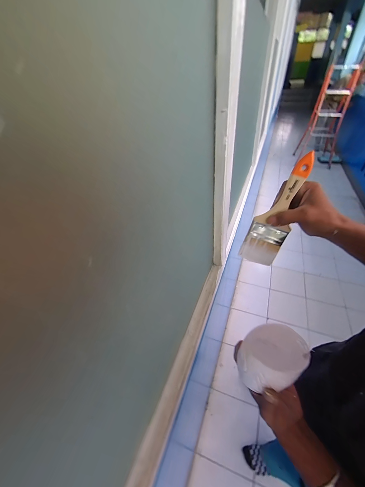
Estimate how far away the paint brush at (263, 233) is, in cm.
35.5
